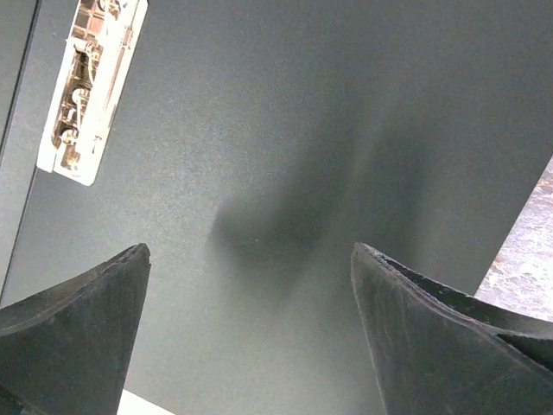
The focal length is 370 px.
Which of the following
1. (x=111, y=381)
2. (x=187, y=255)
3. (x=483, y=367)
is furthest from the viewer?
(x=187, y=255)

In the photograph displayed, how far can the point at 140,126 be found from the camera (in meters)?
0.190

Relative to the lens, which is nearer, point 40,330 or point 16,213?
point 40,330

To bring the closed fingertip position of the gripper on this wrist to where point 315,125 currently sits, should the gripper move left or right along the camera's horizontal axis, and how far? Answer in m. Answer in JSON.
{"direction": "right", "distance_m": 0.030}

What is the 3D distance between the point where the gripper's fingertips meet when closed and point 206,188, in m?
0.055

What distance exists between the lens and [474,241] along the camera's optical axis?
179mm

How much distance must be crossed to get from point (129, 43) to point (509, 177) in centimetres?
19.1

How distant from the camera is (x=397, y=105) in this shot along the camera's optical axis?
175 millimetres

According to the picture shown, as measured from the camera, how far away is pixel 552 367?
0.052 metres

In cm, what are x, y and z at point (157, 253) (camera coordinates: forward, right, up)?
(19.8, -6.4, -2.5)

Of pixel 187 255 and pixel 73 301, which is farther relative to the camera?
pixel 187 255

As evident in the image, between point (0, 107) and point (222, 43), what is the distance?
131 millimetres

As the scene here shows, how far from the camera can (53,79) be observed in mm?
191

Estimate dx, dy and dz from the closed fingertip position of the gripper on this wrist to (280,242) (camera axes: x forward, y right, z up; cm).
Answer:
(4.1, 1.3, 0.0)

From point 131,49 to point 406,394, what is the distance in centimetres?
18.6

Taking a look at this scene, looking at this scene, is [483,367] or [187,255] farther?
[187,255]

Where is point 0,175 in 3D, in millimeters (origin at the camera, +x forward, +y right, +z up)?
(203, -159, 19)

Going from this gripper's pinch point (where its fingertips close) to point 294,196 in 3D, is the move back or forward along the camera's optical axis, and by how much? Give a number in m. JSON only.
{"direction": "forward", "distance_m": 0.037}

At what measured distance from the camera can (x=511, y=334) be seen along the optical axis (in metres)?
0.062

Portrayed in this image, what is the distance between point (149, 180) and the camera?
0.193 metres

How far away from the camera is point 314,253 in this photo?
0.618 feet

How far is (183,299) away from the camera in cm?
20.0

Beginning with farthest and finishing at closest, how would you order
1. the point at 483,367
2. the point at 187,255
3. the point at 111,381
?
the point at 187,255 → the point at 111,381 → the point at 483,367

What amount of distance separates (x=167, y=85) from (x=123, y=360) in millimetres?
131

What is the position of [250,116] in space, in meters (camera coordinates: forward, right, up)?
(0.183, -0.013, 0.045)

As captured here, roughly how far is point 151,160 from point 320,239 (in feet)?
0.314

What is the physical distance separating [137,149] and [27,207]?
77 millimetres
